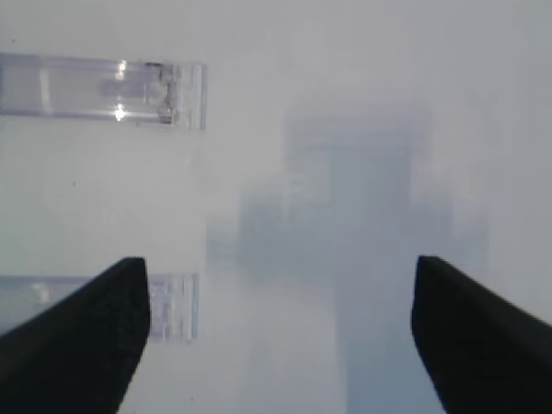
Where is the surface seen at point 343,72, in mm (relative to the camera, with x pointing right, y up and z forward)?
(40, 80, 259)

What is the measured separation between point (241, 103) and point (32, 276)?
153 millimetres

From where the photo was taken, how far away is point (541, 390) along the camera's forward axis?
2.64 inches

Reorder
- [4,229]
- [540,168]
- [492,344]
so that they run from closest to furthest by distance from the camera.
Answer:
[492,344], [4,229], [540,168]

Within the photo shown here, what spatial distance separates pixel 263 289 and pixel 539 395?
205 millimetres

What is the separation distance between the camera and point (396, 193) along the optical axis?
26.8cm

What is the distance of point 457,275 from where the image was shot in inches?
4.14

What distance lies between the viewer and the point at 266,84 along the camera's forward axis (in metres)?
0.256

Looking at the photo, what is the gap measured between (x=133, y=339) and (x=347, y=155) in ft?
0.597

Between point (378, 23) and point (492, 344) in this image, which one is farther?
point (378, 23)

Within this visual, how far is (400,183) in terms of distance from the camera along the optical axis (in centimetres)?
26.7

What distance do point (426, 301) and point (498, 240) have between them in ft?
0.629

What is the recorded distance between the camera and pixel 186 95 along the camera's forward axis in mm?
253

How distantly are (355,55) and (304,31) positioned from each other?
3.4 cm

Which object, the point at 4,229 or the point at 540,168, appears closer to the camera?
the point at 4,229

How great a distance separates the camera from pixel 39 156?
249 millimetres

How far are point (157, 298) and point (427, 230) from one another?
0.167 metres

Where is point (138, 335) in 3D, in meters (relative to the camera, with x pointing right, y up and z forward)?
(-0.035, -0.033, 0.115)

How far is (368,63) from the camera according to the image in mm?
260

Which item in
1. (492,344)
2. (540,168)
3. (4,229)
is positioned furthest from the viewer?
(540,168)

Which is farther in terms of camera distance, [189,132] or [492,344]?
[189,132]

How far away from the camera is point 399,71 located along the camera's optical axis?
0.262 metres

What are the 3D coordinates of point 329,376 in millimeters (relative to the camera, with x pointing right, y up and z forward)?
(33, -103, 273)
